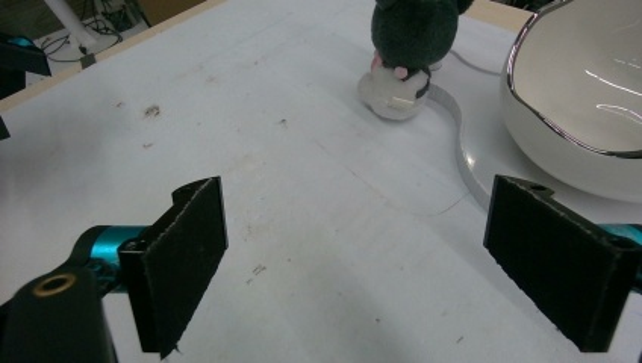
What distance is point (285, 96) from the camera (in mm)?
331

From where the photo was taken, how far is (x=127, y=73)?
41.9 centimetres

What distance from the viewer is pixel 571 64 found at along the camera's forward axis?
22.2 cm

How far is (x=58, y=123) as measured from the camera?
375 millimetres

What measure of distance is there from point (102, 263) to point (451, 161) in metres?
0.23

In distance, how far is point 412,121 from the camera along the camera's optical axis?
28.1 cm

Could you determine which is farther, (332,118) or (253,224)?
(332,118)

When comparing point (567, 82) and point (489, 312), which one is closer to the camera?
point (489, 312)

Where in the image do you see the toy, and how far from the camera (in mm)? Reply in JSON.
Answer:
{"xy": [412, 46], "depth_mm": 225}

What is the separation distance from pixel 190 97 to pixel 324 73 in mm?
150

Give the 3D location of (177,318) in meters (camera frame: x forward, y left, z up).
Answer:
(0.074, 0.032, -0.031)

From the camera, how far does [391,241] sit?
0.22 m

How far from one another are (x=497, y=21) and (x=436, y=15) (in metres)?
0.22

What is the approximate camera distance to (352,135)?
0.28 m

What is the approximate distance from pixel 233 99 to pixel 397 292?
253 millimetres

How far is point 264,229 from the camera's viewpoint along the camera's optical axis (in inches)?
9.39

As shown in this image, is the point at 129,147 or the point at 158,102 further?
the point at 158,102

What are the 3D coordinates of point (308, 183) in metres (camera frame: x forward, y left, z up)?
(0.257, 0.010, -0.002)
